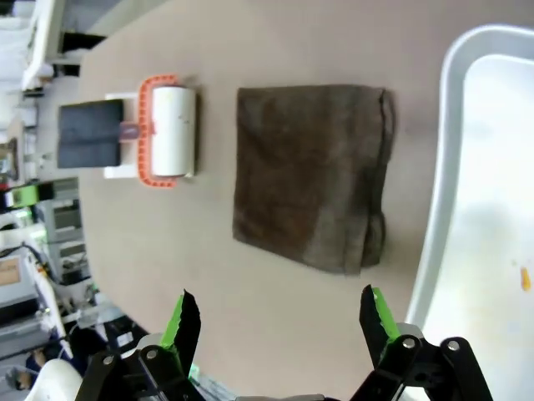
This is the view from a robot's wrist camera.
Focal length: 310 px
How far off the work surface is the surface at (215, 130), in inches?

0.0 inches.

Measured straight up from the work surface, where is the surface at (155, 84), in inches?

2.0 inches.

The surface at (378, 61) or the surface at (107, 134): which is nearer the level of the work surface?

The surface at (378, 61).

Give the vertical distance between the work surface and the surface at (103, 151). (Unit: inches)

4.0 inches.

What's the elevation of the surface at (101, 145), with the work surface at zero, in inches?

4.1 inches.

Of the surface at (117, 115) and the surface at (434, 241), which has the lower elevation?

The surface at (434, 241).

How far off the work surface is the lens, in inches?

9.9 inches.

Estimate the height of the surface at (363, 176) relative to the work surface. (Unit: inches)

0.7 inches.

